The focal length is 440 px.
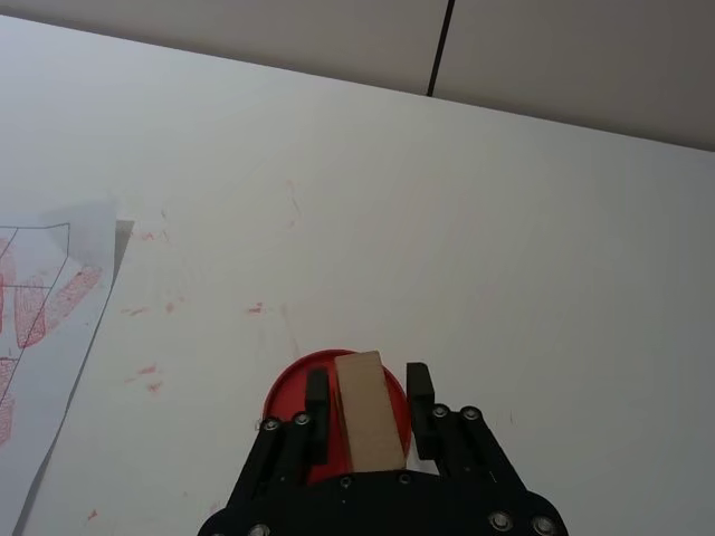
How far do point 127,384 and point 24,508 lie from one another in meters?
0.055

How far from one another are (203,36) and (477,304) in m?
0.294

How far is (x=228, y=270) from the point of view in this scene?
0.240 meters

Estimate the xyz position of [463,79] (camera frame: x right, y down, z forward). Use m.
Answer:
(0.081, -0.142, 0.330)

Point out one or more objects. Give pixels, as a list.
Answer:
- stamp (370, 412)

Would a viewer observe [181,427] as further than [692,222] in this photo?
No

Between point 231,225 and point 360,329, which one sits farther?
point 231,225

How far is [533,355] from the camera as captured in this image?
0.737 feet

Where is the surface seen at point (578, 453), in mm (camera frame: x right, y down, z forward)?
(100, 83, 196)

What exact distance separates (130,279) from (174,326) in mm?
40

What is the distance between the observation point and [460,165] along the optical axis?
0.301 meters

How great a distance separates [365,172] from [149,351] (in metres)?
0.169

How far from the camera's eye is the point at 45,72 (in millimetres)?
317

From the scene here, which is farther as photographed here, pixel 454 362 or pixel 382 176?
pixel 382 176

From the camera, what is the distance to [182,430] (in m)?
0.188

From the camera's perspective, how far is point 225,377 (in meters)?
0.204

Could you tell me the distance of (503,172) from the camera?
0.302 metres

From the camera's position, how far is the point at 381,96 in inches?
13.13
